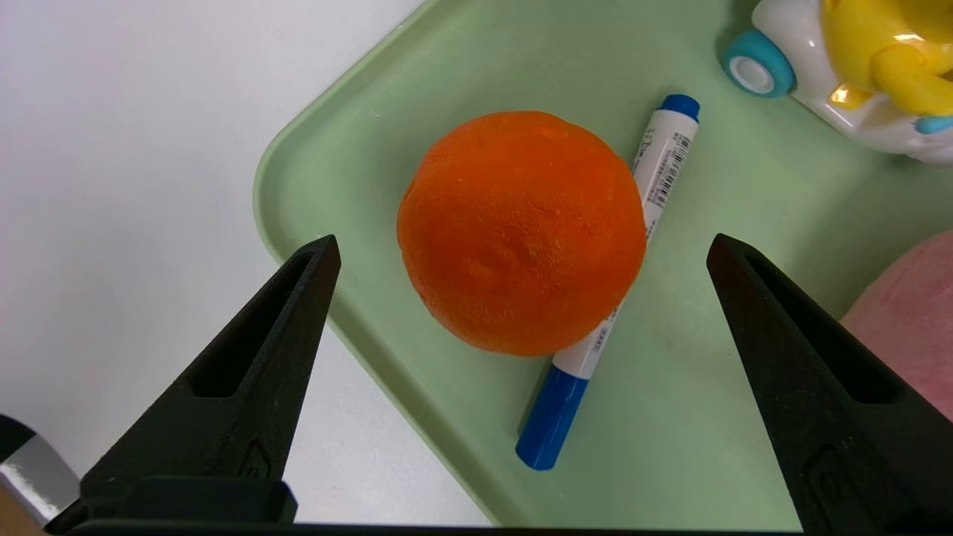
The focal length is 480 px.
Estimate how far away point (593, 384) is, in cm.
19.2
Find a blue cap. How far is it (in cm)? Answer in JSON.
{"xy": [552, 421], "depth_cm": 18.0}
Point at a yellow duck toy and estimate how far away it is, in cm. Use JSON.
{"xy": [856, 74], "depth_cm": 14.2}
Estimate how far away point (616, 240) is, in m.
0.121
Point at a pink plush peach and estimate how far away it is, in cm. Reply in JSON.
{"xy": [908, 313], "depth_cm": 13.3}
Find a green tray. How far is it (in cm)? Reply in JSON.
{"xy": [707, 447], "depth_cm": 19.1}
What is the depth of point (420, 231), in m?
0.125
